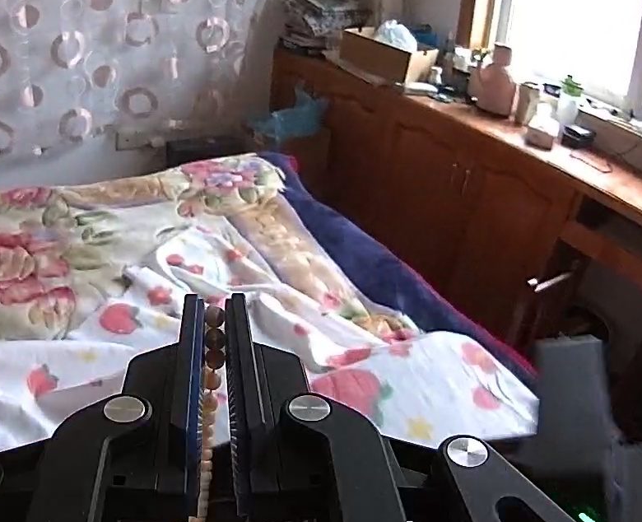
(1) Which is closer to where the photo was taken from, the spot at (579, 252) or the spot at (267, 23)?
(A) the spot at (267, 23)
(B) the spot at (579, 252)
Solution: B
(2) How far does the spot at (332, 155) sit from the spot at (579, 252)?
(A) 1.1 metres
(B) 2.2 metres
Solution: A
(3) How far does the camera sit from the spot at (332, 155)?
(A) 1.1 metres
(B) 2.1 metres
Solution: B
